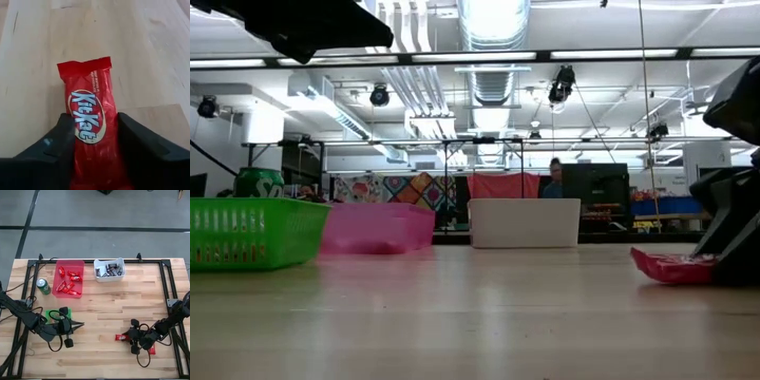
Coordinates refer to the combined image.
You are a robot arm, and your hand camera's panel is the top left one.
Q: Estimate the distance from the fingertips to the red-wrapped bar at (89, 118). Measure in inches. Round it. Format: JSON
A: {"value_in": 1}
